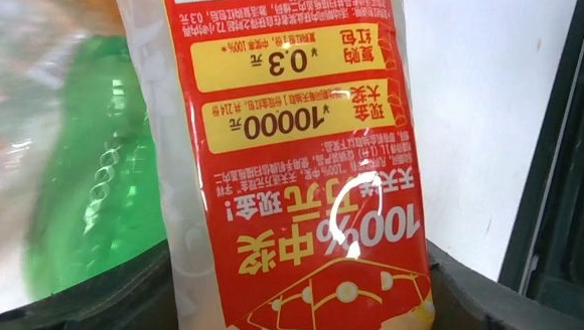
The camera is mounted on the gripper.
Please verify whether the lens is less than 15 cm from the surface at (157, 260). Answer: Yes.
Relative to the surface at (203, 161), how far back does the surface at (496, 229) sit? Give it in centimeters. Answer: 17.5 cm.
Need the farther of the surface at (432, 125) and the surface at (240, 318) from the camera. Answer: The surface at (432, 125).
